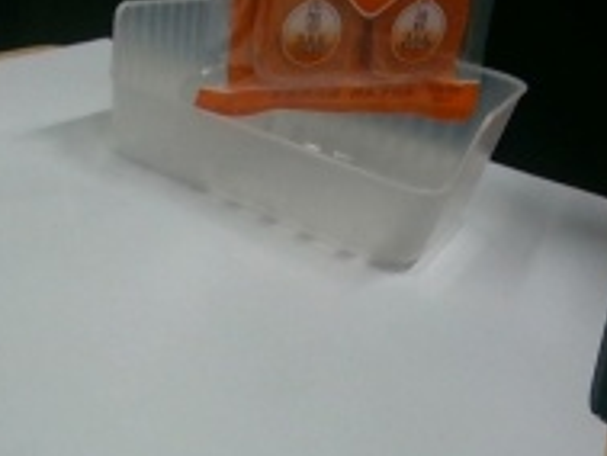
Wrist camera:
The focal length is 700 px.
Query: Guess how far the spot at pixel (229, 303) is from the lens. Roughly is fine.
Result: 33 cm
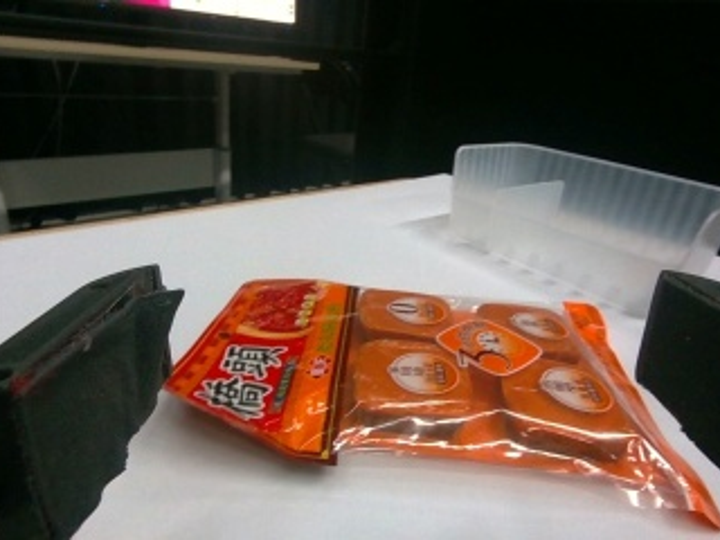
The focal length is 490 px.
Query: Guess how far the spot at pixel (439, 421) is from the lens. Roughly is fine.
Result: 23 cm
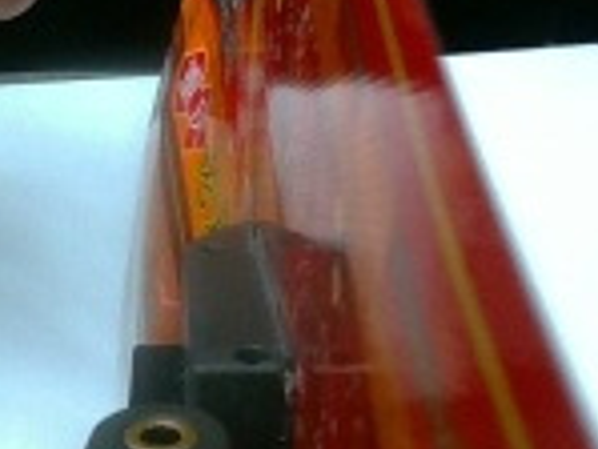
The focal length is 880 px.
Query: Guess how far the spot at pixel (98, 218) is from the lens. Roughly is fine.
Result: 49 cm
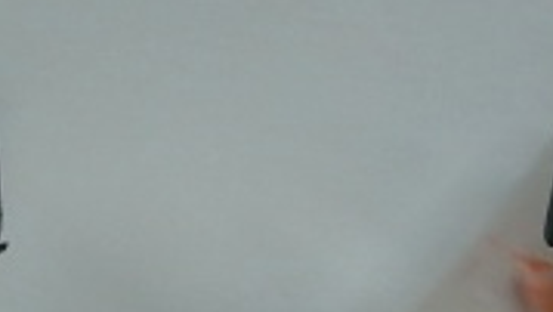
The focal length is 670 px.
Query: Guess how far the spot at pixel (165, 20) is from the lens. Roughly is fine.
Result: 39 cm
